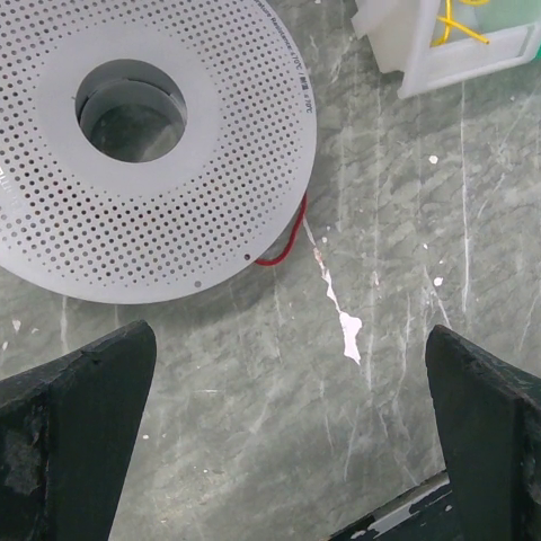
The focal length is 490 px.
Q: If a hook dragged the white perforated spool horizontally until it lined up with the picture's centre, would it move right or left? Format: JSON
A: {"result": "right"}
Q: Is the statement 'the white perforated spool is to the right of the gripper, as the camera sees it' false or true? Format: JSON
A: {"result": "false"}
